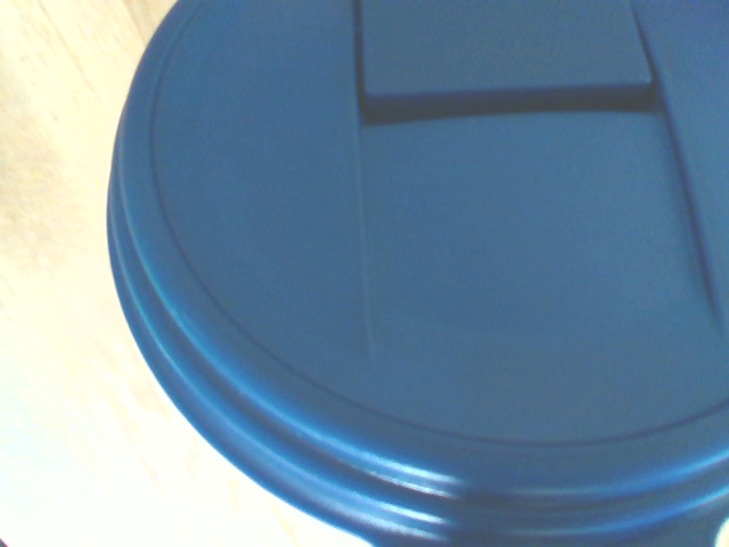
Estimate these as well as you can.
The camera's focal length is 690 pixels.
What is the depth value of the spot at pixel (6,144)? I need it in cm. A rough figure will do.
31 cm.
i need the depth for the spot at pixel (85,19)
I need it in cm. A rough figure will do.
29 cm.
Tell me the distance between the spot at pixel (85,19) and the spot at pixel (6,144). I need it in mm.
66 mm.
